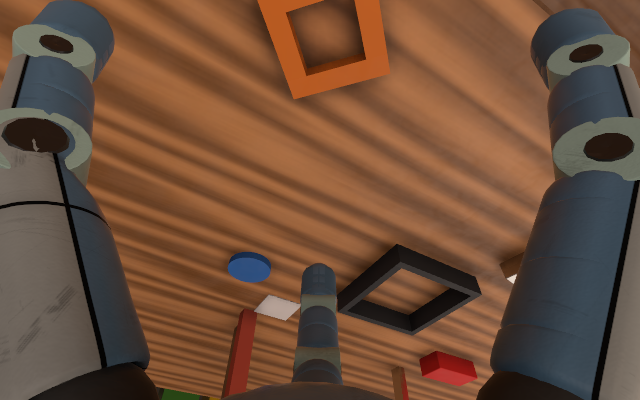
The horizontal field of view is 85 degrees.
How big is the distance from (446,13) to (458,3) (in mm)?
12

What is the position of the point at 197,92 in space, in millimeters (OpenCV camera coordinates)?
(-132, -116, 379)

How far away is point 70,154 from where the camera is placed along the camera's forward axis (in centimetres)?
6.7

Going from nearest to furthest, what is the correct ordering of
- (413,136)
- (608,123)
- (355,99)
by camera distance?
(608,123) < (355,99) < (413,136)

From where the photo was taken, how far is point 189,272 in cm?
60.8

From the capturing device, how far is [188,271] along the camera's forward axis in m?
0.606

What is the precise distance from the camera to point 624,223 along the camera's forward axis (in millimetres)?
55

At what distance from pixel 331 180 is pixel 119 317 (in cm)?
41.3

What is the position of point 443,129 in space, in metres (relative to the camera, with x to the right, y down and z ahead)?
(0.143, -0.082, 0.408)

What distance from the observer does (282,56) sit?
33.4 centimetres

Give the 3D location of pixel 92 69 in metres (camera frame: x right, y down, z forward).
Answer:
(-0.058, -0.033, 0.089)

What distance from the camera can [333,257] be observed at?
22.66 inches

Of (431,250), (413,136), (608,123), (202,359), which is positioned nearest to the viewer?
(608,123)

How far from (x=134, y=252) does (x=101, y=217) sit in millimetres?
575

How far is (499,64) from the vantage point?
355mm

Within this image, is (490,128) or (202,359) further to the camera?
(202,359)

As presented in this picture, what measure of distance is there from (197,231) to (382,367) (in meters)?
0.615

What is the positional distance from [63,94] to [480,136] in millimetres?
421

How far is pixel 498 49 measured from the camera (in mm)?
345

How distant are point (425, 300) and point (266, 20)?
1.818 feet

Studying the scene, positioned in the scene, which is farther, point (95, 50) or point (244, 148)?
point (244, 148)

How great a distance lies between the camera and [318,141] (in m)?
0.421

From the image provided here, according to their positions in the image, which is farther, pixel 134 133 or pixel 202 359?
pixel 202 359
